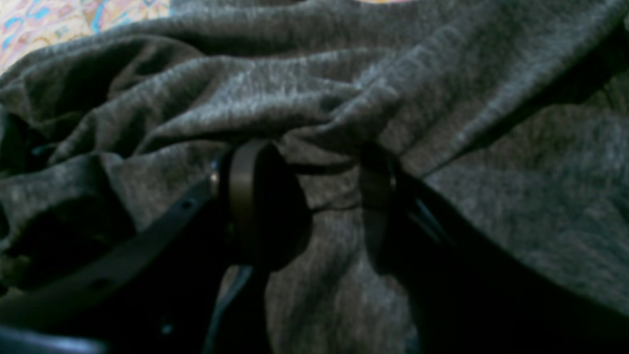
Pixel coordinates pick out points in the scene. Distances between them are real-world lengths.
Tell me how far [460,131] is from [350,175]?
0.053 metres

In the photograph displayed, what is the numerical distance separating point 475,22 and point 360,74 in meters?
0.057

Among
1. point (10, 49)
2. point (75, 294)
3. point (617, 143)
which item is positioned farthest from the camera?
point (10, 49)

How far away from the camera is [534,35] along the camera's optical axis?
13.3cm

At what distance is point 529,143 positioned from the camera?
12.5 cm

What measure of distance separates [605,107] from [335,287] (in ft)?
0.453

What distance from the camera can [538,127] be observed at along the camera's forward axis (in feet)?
0.413

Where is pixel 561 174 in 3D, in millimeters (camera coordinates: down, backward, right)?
(-1, -120, 101)

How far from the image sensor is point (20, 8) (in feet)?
0.766

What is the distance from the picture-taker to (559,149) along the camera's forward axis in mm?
123

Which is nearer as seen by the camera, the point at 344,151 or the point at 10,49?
the point at 344,151

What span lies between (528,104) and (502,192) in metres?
0.042

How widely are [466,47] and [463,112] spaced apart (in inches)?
1.13

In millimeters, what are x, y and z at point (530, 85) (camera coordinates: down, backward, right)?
(-39, -124, 91)

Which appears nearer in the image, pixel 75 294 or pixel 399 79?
pixel 75 294

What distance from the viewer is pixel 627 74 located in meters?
0.127

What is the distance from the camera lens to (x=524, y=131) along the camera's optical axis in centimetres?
12.7

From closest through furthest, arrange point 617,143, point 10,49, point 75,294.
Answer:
point 75,294
point 617,143
point 10,49

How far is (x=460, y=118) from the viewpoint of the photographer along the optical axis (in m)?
0.129

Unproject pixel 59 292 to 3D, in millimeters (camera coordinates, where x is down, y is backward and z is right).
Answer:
(20, -50, -45)

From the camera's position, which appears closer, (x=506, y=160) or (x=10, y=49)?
(x=506, y=160)

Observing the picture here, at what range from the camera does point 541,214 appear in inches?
4.51

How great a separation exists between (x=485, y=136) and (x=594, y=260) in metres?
0.058
